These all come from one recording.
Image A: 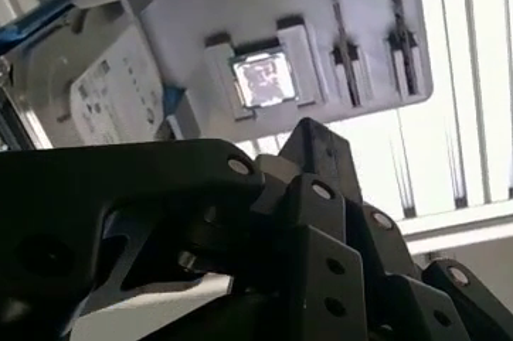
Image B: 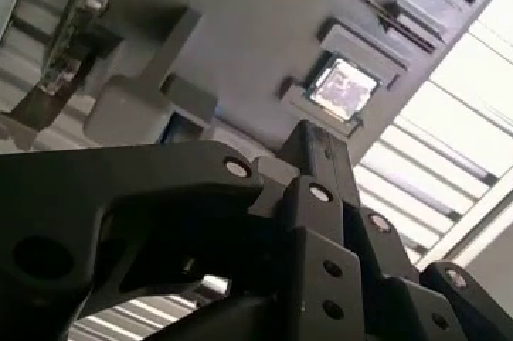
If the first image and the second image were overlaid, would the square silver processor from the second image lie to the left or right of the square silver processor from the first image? Right
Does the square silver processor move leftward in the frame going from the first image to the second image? No
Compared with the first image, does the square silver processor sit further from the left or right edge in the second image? Left
